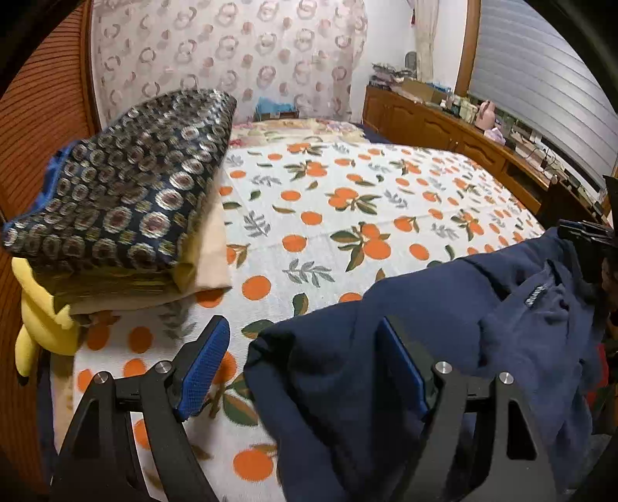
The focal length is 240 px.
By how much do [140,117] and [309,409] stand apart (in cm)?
33.9

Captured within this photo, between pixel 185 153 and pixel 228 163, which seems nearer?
pixel 185 153

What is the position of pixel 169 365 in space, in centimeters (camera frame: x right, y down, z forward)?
(-4.7, 3.7, 7.0)

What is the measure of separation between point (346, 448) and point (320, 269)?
0.126 m

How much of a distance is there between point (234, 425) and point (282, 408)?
0.098 feet

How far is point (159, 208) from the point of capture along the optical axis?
105 mm

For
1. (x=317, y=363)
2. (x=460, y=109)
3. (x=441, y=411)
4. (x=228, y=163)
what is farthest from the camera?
(x=460, y=109)

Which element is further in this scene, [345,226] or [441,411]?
[345,226]

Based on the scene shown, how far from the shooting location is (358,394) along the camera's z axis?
0.098 meters

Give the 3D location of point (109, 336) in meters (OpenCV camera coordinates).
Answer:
(-0.140, 0.054, 0.124)

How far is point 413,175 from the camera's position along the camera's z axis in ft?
0.994

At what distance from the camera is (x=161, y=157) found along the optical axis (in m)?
0.142

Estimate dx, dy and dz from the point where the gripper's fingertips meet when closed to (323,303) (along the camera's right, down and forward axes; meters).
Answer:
(0.014, -0.006, 0.032)

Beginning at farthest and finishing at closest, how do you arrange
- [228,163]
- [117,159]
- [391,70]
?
[391,70] > [228,163] > [117,159]

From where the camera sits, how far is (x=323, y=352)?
0.353 ft

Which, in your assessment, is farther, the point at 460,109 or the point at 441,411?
the point at 460,109

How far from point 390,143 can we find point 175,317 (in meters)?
1.341

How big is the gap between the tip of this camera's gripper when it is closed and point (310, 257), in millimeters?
69

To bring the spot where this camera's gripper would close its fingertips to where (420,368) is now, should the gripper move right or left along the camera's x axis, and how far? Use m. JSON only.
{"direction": "right", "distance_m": 0.042}

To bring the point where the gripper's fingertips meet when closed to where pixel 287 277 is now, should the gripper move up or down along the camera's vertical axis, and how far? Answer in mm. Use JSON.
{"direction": "up", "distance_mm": 23}

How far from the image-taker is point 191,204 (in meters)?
0.124

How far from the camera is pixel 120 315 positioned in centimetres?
13.6

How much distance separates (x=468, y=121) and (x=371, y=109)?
928mm

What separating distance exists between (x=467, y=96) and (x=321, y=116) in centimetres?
129.8

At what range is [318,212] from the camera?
8.90 inches

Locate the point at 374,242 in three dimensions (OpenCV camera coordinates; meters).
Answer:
(0.064, -0.017, 0.206)

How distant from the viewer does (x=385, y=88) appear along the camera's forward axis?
5.164ft
